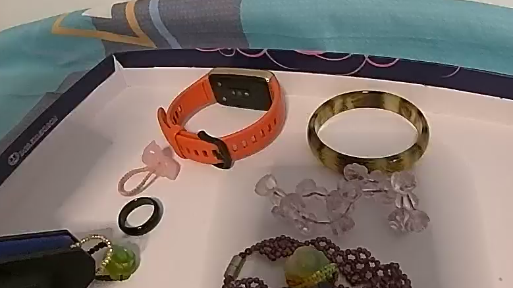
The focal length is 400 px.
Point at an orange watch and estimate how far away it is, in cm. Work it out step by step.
Pixel: (232, 87)
Endpoints: (174, 151), (278, 82)
Apparent span = √((278 - 174)² + (151 - 82)²) = 125 px
Actual span ≈ 6.7 cm
Depth = focal length × actual span / apparent span = 400 × 6.7 / 125 = 21.4 cm
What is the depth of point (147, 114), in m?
0.25
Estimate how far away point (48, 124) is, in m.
0.23
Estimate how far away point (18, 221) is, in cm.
20.3
